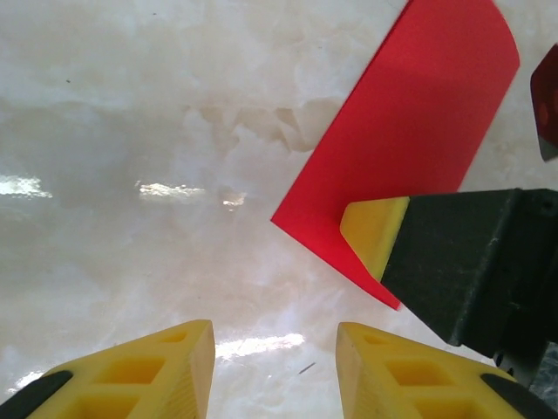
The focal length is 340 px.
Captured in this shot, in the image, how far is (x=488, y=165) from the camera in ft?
0.776

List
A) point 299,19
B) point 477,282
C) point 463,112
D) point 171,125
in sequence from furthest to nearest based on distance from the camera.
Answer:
point 463,112 > point 299,19 > point 171,125 > point 477,282

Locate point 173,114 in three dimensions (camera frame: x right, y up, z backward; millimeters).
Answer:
(-41, 40, -141)

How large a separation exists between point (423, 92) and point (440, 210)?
0.374ft

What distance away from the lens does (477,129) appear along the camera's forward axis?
0.228 meters

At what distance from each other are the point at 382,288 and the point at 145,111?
156 mm

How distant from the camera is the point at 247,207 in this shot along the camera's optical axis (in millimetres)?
159

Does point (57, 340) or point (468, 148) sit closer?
point (57, 340)

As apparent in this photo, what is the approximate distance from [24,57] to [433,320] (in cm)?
17.0

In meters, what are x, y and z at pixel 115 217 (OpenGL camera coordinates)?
(-0.062, -0.002, -0.135)

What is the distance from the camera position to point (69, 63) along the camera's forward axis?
0.405ft

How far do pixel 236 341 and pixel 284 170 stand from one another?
3.32 inches

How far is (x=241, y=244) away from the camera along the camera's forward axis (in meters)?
0.159

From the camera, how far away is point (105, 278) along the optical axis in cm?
13.5

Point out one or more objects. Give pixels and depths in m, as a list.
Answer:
- paper (410,131): 0.201 m

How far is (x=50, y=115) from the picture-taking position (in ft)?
0.401

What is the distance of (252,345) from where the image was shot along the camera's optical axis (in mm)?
166

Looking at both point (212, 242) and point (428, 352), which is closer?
point (428, 352)
